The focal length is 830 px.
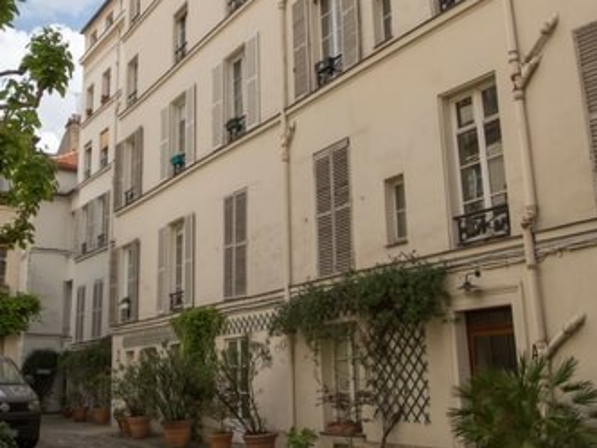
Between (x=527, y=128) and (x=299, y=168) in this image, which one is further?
(x=299, y=168)

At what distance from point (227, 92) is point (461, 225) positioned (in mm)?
7814

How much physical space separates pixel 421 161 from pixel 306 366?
4180 millimetres

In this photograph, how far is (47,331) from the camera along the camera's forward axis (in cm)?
2798

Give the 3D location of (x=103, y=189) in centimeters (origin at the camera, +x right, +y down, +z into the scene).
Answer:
(-632, -108, 2621)

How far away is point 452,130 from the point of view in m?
11.9

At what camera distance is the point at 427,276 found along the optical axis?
11.4m

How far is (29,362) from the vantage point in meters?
26.1

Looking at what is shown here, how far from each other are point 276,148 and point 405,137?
12.2 ft

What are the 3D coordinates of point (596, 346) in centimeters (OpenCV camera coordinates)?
(300, 122, 964)

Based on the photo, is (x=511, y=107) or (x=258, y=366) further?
(x=258, y=366)

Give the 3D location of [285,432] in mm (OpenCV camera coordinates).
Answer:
(-317, 3448, 14552)

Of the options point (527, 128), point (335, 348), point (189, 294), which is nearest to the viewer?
point (527, 128)

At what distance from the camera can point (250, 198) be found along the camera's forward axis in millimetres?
16295

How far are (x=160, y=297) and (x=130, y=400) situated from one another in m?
2.95

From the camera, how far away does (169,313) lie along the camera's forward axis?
63.8 ft

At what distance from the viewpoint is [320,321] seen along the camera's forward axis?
1302cm

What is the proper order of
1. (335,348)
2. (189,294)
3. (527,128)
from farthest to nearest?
(189,294), (335,348), (527,128)

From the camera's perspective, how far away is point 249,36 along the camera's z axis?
16959 millimetres

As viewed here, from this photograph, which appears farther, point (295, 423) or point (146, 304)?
point (146, 304)

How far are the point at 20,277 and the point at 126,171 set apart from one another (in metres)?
5.33

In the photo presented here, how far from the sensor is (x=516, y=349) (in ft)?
34.8

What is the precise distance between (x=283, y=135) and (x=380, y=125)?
2.76 m
